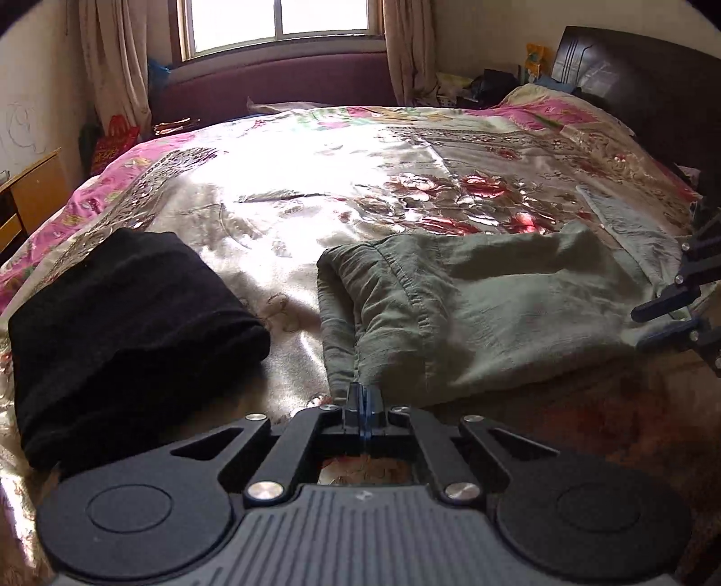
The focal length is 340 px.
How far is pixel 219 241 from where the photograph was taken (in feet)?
1.190

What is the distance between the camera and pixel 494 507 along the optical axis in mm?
56

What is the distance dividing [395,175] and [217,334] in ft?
1.380

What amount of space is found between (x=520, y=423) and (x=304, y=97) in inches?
89.04

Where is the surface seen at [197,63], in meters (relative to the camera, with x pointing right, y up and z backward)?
(-1.130, 1.691, -1.598)

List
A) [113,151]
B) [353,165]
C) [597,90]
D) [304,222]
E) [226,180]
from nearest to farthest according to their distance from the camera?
[304,222]
[226,180]
[353,165]
[597,90]
[113,151]

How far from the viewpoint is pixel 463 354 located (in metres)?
0.182

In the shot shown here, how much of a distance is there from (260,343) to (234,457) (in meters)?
0.177

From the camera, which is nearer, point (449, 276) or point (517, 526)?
point (517, 526)

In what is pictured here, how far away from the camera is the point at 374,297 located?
0.210 metres

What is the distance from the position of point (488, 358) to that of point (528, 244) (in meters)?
0.143

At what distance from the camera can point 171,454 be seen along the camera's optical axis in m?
0.069

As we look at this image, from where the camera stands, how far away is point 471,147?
0.708 m

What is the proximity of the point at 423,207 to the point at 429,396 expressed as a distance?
0.316 m

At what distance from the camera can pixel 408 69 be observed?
1.836 metres

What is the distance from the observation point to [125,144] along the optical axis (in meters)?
1.515

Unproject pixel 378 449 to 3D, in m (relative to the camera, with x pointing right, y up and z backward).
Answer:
(0.005, -0.043, -0.100)

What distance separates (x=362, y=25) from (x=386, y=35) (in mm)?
356

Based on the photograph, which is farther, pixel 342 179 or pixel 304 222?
pixel 342 179

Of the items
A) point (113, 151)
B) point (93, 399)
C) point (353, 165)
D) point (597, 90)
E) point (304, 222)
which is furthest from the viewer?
point (113, 151)

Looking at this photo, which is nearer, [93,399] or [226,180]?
[93,399]

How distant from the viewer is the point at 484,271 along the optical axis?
254 millimetres

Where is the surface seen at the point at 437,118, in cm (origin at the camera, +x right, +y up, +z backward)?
(24.2, 64.4, -96.3)
